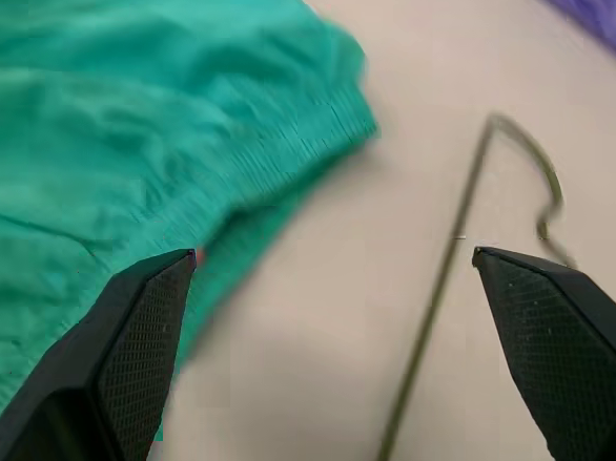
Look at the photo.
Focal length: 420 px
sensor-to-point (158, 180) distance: 6.2 inches
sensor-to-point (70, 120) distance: 6.3 inches
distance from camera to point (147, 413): 2.7 inches
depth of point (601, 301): 2.8 inches
